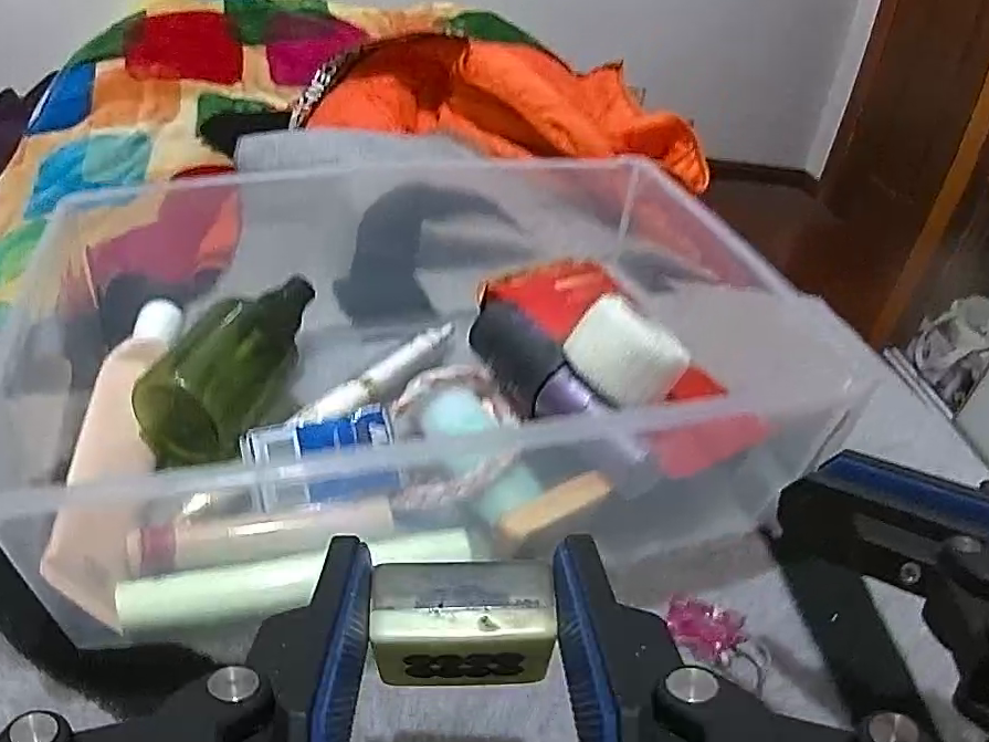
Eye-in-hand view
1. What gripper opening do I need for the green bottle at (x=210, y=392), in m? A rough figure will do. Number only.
0.04
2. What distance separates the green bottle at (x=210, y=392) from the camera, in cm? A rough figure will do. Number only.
21
